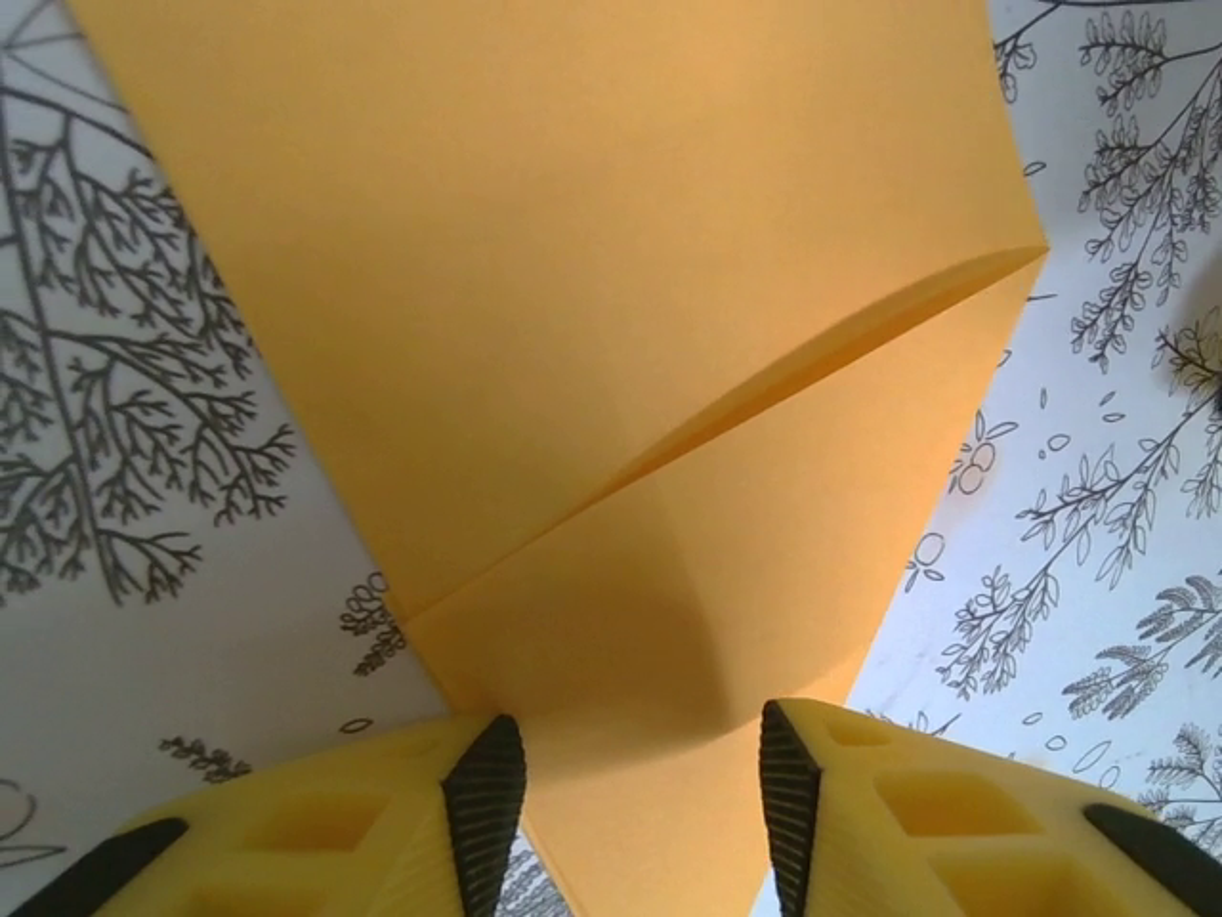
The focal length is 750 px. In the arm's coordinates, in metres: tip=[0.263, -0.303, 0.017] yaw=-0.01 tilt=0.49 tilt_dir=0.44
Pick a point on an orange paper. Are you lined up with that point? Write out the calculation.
Orange paper: at (631, 295)
Where the gripper would land: (618, 715)
Error right in the image: about 0.002 m
Error up in the image: about 0.053 m
Image right, in the arm's axes = (cos(yaw), sin(yaw)) = (cos(-0.01), sin(-0.01)) = (1.000, -0.010)
Image up, in the arm's axes = (-sin(yaw), cos(yaw)) = (0.010, 1.000)
Move = error right * image right + error up * image up = 0.002 * (1.000, -0.010) + 0.053 * (0.010, 1.000) = (0.003, 0.053) m
Goal = tip + move = (0.263, -0.303) + (0.003, 0.053) = (0.266, -0.250) m
Length of the move = sqrt(0.003^2 + 0.053^2) = 0.053 m
Lined up (within 0.02 m)? 0.053 >= 0.02, so no
